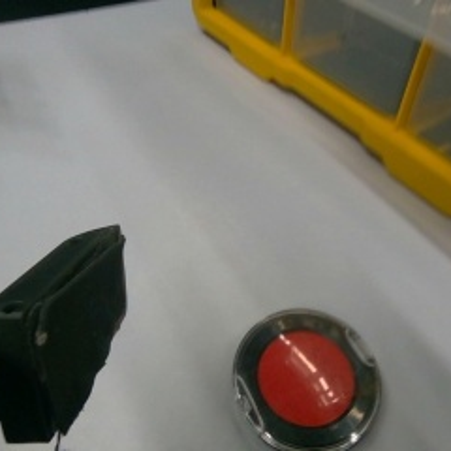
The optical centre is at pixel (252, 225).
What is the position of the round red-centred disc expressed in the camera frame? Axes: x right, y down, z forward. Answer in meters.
0.022, 0.061, 0.169

